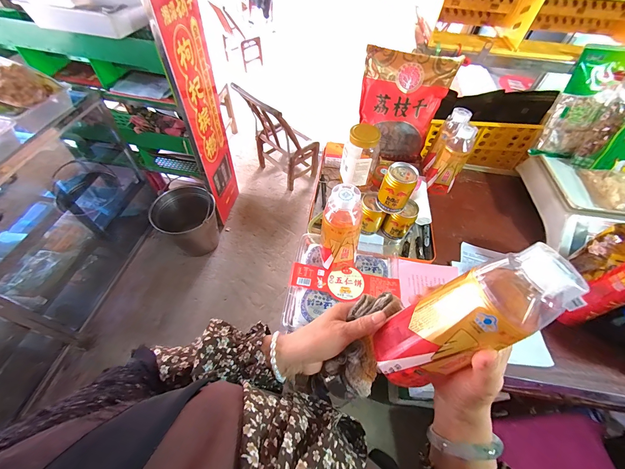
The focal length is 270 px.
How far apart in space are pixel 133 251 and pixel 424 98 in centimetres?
142.5

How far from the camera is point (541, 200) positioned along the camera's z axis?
0.648 metres

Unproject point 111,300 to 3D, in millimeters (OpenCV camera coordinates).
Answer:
(-885, 291, 1194)

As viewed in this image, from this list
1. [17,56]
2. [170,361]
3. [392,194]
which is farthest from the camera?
[17,56]

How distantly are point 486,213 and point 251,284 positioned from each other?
1061mm

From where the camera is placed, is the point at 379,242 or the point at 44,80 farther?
the point at 44,80

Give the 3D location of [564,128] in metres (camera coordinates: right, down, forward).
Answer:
(0.575, -0.241, 0.620)

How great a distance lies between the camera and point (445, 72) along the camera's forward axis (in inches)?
23.44

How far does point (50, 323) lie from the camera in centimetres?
99.3

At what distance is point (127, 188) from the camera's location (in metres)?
1.439

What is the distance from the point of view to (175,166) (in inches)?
52.19

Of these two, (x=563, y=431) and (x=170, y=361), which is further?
(x=563, y=431)

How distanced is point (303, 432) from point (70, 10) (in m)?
1.477

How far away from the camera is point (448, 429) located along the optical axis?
0.901 feet

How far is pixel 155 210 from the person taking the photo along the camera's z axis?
135.4 centimetres

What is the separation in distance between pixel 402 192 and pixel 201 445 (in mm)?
468

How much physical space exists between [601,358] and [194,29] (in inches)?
57.39

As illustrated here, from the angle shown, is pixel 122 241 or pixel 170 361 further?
pixel 122 241

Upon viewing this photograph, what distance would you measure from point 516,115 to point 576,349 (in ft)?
2.126

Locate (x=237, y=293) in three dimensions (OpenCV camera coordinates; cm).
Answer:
(-37.2, 29.4, 134.0)

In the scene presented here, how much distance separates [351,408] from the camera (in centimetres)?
107.5

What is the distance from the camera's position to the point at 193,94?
1072mm

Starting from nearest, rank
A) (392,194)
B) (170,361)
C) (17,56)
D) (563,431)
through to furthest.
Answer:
(170,361), (392,194), (563,431), (17,56)
